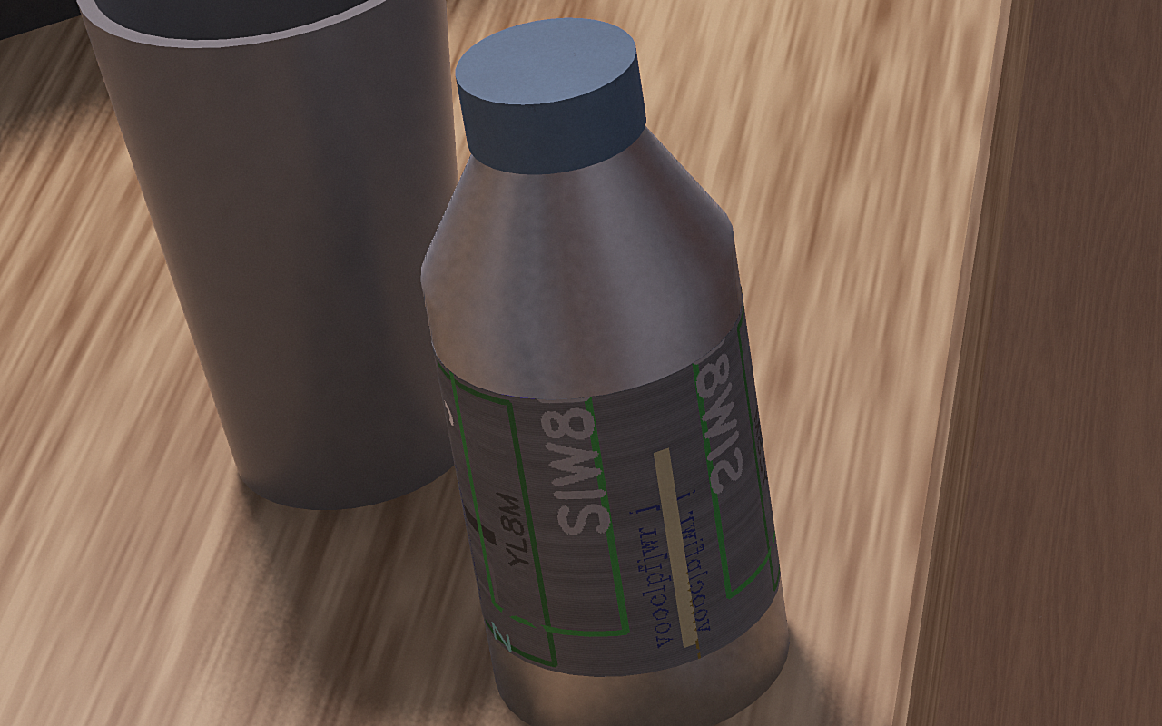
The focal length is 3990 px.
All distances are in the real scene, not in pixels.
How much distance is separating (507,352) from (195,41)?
9.7 cm

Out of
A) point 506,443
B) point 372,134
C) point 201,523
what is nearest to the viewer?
point 506,443

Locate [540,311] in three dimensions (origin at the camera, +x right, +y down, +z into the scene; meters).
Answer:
(-0.007, -0.008, 0.652)

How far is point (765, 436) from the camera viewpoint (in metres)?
0.77

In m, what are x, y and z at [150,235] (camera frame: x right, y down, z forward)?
(-0.095, -0.028, 0.876)

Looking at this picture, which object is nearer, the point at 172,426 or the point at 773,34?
the point at 172,426

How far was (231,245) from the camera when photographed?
0.74 m

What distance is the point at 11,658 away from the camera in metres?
0.74

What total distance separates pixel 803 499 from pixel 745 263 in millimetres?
91

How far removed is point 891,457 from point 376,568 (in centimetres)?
10.0

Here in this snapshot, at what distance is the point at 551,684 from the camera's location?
0.69m

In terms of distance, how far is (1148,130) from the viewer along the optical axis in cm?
270.9

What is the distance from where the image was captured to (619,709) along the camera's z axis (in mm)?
691

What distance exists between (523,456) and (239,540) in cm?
11.7

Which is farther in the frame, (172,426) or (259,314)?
(172,426)

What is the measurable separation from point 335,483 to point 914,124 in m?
0.17

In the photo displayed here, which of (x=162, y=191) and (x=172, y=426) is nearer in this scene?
(x=162, y=191)

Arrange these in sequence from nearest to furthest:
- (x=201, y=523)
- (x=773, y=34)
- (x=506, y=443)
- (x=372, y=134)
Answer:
(x=506, y=443)
(x=372, y=134)
(x=201, y=523)
(x=773, y=34)

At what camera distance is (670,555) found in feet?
2.22

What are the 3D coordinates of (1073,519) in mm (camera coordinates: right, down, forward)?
(287, 91, 2329)

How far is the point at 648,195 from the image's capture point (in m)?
0.66

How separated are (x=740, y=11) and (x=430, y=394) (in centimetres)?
19.7

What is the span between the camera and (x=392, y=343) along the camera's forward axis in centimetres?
75.3
